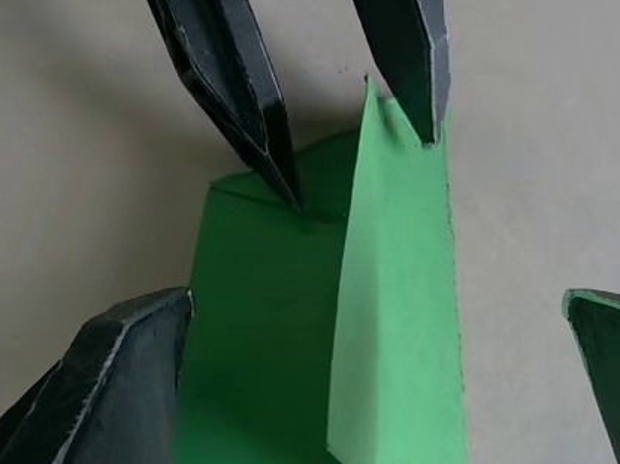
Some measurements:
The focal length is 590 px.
Looking through the camera, the spot at x=417, y=340 is about 142 millimeters away.
Looking through the camera, the spot at x=26, y=54 is about 163 millimeters away.
Looking through the camera, the spot at x=87, y=451 is about 63 millimeters away.
Looking through the camera, the spot at x=371, y=323 is about 129 millimeters away.
Looking through the camera, the spot at x=144, y=342 is about 81 millimeters away.
